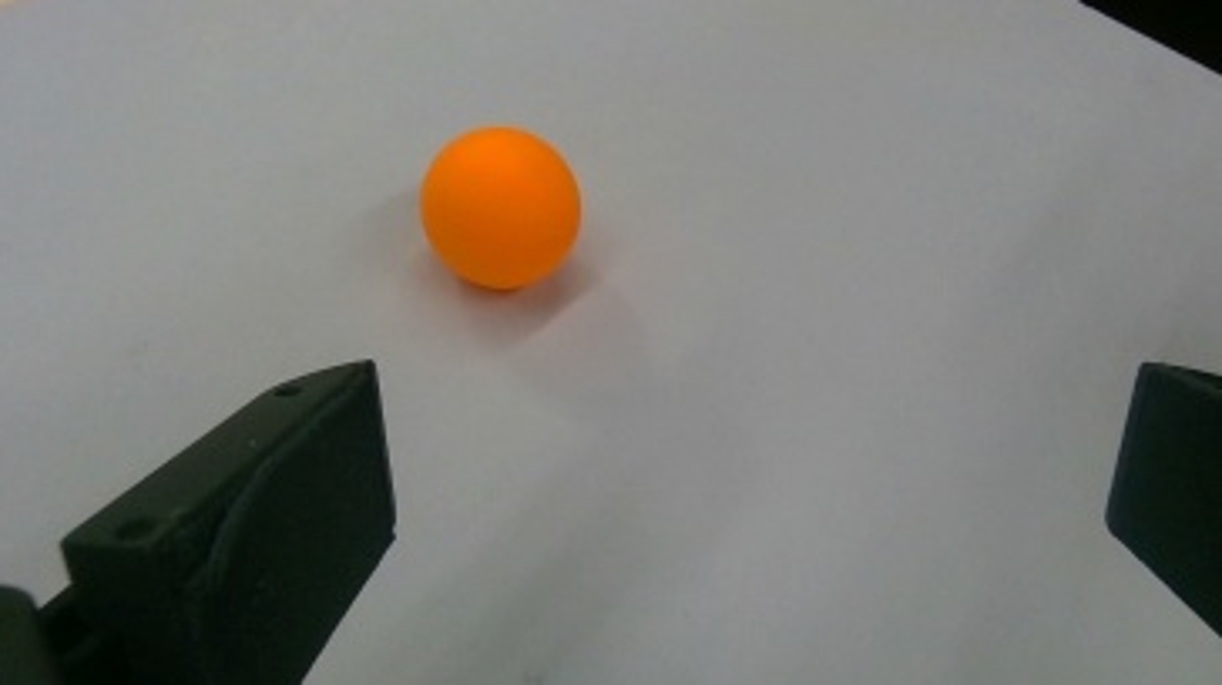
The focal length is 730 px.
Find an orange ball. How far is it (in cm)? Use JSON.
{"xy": [501, 203], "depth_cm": 17.5}
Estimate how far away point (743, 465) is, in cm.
18.5
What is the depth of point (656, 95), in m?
0.257
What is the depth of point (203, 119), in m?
0.212
